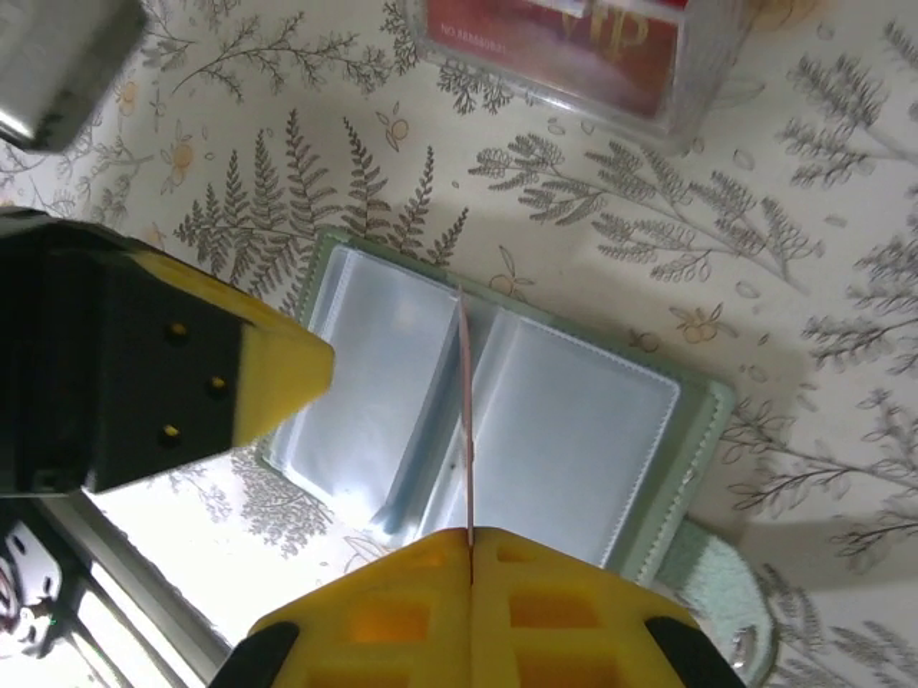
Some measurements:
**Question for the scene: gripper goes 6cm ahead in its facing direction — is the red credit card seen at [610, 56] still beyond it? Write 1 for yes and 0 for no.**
1

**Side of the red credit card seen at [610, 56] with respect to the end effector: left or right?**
Confirmed: right.

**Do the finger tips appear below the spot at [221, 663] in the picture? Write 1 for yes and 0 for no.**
0.

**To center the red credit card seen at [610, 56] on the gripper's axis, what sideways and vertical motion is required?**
Move the gripper 4.1cm to the right and 7.9cm up.

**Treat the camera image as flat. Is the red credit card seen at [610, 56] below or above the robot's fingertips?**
The red credit card seen at [610, 56] appears above the robot's fingertips in the camera image.

